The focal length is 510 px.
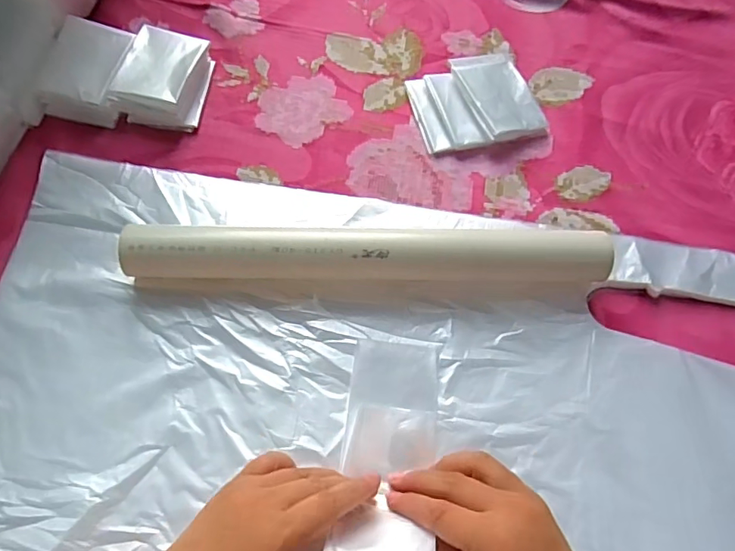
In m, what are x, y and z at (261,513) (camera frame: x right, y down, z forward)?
(-0.058, 0.130, 0.276)

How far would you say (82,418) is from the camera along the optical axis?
34.4 cm

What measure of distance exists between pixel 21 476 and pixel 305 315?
21.7 centimetres

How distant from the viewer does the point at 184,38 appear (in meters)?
0.459

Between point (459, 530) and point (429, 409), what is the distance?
3.53 inches

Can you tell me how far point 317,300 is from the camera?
1.273 feet

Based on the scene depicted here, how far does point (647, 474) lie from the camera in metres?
0.359

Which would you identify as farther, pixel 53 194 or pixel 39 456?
pixel 53 194

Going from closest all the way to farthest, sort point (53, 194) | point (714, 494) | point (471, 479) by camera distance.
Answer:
point (471, 479) < point (714, 494) < point (53, 194)

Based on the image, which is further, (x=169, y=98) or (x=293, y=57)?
(x=293, y=57)

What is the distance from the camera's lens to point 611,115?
1.606 ft

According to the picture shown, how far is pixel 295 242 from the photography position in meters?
0.364

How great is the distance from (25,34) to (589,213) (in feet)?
1.639

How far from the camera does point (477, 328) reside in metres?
0.390

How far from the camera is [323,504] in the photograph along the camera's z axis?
28.8cm

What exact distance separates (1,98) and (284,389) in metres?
0.327

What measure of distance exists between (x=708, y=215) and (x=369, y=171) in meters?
0.293

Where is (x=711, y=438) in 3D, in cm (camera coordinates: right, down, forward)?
(24.1, 11.5, 36.8)

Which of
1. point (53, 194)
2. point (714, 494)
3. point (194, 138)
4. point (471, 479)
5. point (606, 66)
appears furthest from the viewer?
point (606, 66)

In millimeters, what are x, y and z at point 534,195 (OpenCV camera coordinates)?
(145, -70, 448)

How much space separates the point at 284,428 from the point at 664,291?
314mm

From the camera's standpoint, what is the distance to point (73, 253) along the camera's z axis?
1.275 feet
